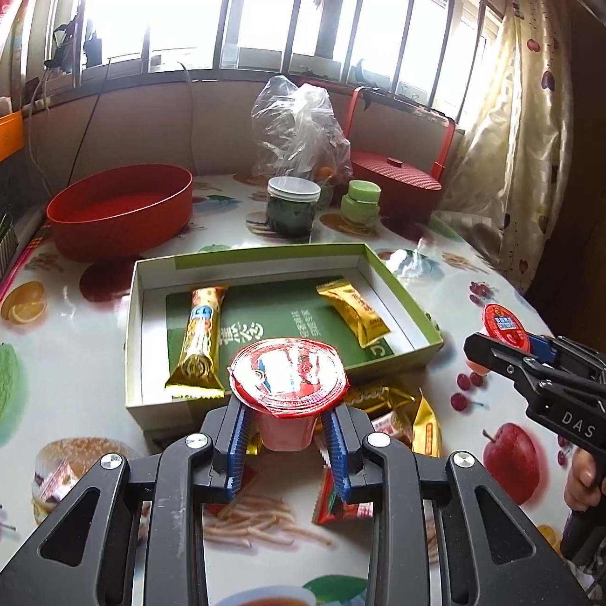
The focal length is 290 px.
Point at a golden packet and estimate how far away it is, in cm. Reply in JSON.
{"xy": [354, 310], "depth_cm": 24.7}
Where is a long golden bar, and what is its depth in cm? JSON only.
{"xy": [197, 344], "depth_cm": 17.9}
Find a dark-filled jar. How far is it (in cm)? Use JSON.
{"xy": [291, 204], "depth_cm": 34.6}
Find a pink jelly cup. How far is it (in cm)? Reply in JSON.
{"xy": [287, 375], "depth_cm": 10.7}
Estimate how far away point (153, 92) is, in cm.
37.1
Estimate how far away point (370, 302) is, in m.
0.290
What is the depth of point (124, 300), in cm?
24.7
